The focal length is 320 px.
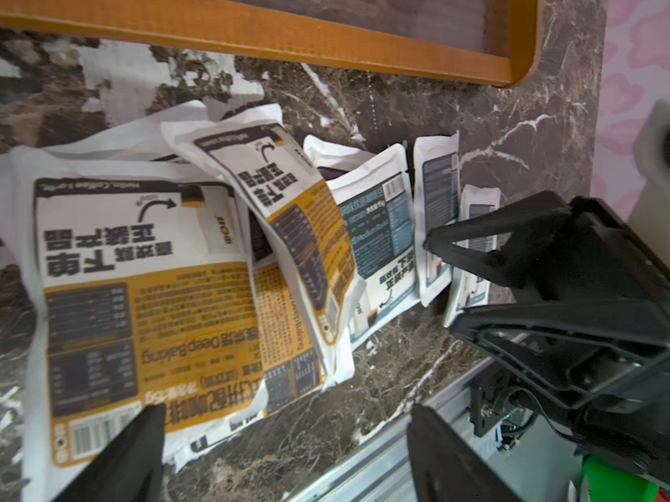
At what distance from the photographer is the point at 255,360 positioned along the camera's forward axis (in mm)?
128

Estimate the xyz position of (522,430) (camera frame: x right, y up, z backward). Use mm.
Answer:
(250, -229, -485)

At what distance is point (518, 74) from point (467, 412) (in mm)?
333

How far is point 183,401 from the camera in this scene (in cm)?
11.3

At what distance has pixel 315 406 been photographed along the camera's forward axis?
244mm

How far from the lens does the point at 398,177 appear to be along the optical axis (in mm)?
236

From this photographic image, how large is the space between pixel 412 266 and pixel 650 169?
13.7 cm

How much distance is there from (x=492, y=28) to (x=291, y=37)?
0.230 metres

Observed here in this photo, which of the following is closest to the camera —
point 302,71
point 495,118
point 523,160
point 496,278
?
point 302,71

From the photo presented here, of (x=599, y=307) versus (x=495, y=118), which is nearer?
(x=599, y=307)

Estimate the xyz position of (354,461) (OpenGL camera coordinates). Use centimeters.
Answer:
(1.4, -16.8, -28.2)

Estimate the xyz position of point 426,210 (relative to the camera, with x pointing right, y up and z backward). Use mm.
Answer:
(68, 30, -260)

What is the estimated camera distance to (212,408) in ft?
0.386

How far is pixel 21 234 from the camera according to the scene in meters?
0.095

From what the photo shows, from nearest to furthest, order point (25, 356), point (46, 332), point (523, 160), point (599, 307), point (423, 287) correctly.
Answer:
point (46, 332), point (25, 356), point (599, 307), point (423, 287), point (523, 160)

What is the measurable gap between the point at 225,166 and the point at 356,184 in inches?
4.38

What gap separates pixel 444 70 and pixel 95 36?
22.3 centimetres

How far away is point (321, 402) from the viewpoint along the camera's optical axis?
247 millimetres

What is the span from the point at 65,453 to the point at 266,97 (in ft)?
0.588

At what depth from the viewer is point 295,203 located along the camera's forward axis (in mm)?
135

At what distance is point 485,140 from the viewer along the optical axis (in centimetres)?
34.4

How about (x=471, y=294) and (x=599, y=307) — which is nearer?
(x=599, y=307)

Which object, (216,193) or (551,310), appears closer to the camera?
(216,193)
